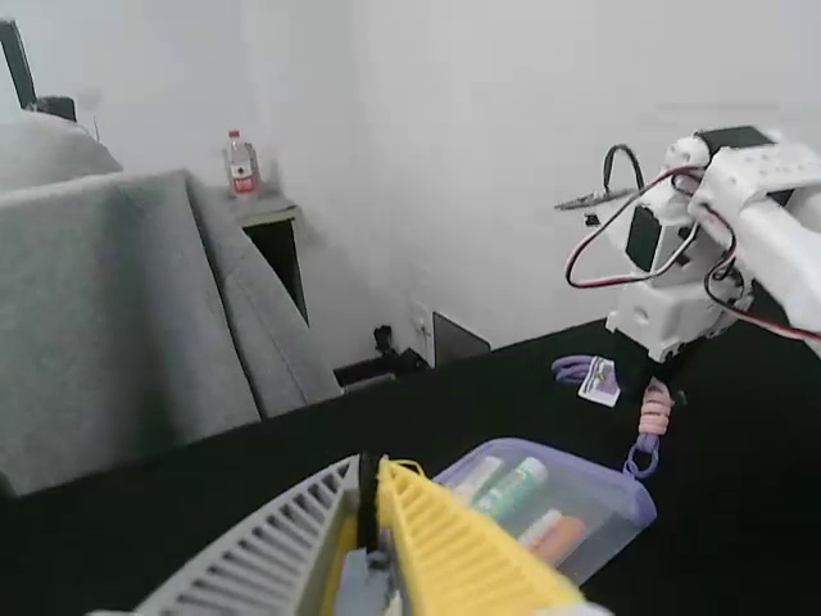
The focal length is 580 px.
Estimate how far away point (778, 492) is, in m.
0.39
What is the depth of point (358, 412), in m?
0.50
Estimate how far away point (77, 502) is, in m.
0.44
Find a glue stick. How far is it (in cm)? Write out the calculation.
Location: (529, 475)
Edges: (501, 478), (522, 501)
Size in the image = sqrt((522 - 501)^2 + (501 - 478)^2) = 31 px
Physical size: about 2.1 cm
Distance from the camera = focal length * physical size / size in the image = 580 * 2.1 / 31 = 39.3 cm
